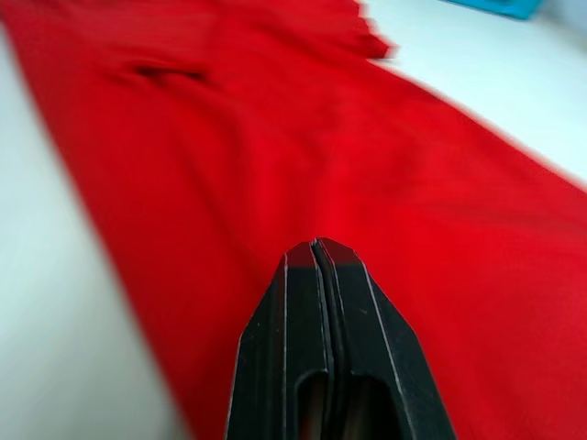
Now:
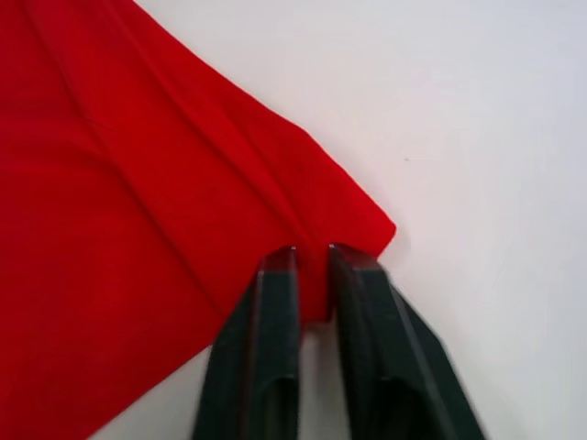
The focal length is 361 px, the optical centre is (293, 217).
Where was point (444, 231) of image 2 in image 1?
out of view
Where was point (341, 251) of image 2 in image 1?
on the gripper
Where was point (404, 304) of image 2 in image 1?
on the gripper
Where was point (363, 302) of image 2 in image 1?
on the gripper
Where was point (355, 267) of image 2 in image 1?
on the gripper
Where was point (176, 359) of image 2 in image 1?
out of view
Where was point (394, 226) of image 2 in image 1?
out of view
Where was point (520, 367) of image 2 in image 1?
out of view
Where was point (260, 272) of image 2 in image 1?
on the gripper
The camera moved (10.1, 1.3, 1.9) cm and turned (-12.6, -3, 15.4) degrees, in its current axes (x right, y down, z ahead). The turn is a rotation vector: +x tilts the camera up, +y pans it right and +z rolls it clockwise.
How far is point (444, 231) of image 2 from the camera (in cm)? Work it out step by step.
Same point in image 1: out of view, so can't triangulate
Estimated depth ~ 10.6 cm
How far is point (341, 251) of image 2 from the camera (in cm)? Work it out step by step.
Same point in image 1: it moves with the camera, so can't triangulate
Estimated depth ~ 9.0 cm
